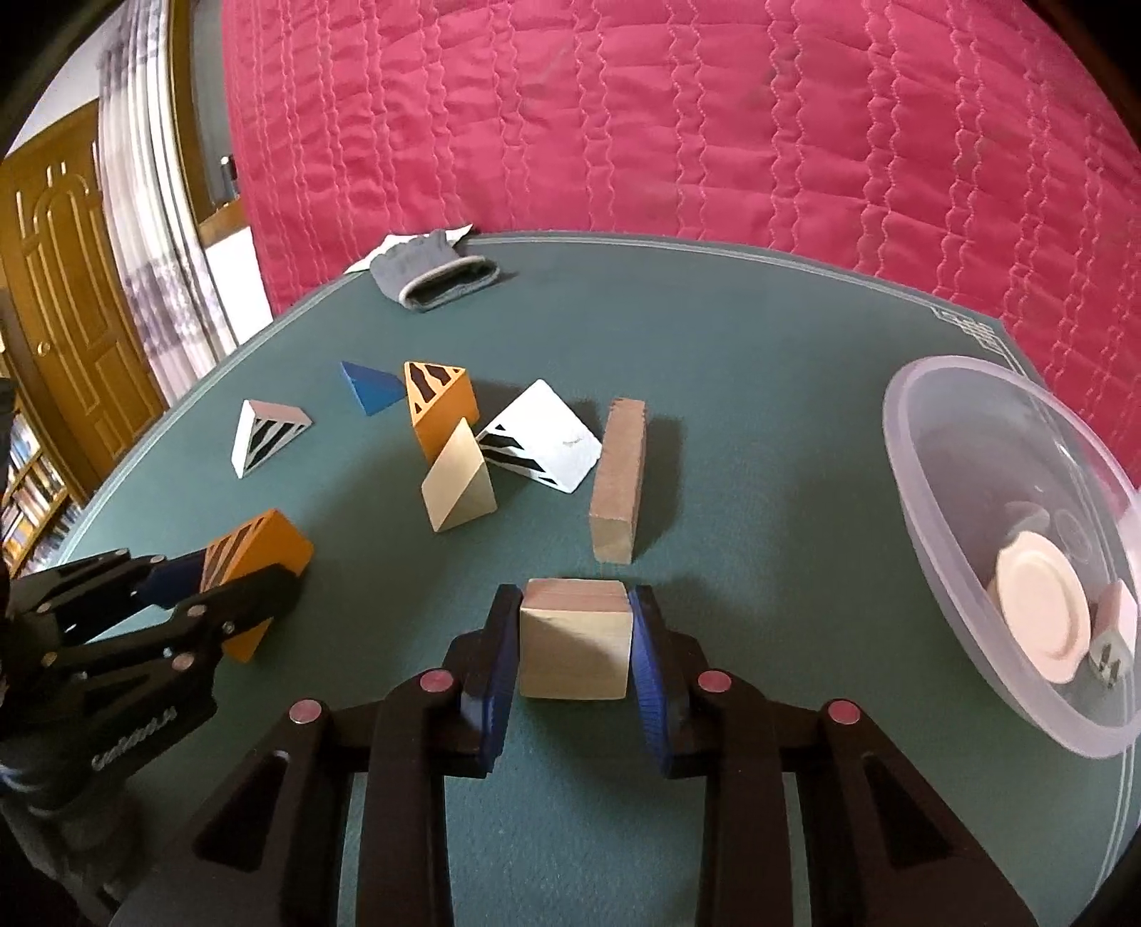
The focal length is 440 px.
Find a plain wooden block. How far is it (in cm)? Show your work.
Location: (615, 500)
Endpoints: (595, 477), (641, 484)
Size in pixels = √((641 − 595)² + (484 − 477)²) = 47 px
Actual size ≈ 1.5 cm
Distance from the camera = focal length × actual size ÷ size in pixels = 440 × 1.5 ÷ 47 = 14.0 cm
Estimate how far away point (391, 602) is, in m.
0.14
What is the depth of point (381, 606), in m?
0.14
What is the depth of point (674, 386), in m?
0.22
